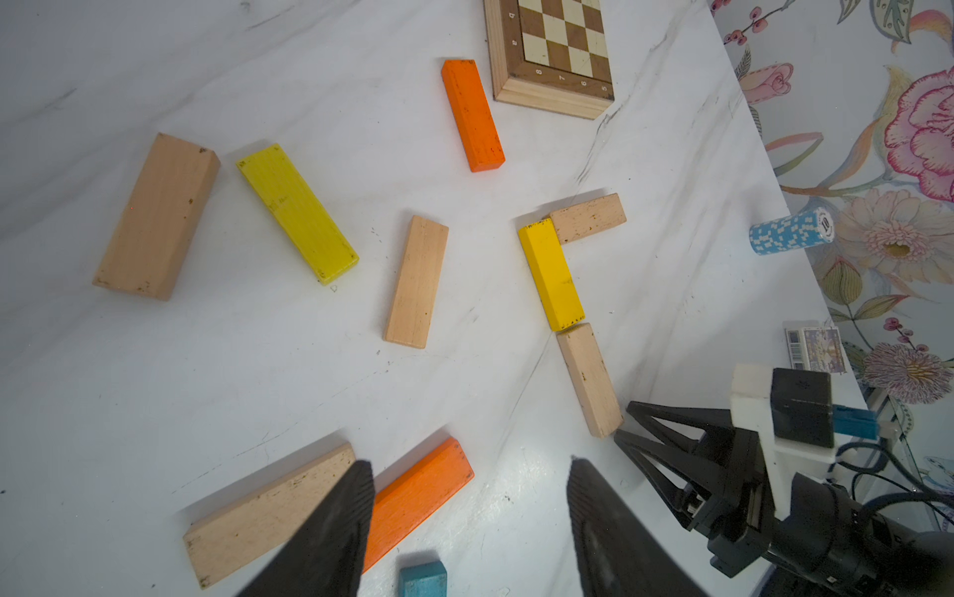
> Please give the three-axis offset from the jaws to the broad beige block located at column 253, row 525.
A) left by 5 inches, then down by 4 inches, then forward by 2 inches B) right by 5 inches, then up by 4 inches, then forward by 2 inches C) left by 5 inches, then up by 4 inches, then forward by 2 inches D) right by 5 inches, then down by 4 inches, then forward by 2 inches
A
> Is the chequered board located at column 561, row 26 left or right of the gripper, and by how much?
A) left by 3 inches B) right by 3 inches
B
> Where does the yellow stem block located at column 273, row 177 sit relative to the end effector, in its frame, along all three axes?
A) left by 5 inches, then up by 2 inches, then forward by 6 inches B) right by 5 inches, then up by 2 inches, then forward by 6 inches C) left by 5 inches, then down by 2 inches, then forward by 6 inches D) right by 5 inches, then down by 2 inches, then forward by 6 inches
A
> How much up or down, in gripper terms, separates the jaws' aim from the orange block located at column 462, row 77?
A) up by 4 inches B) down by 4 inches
A
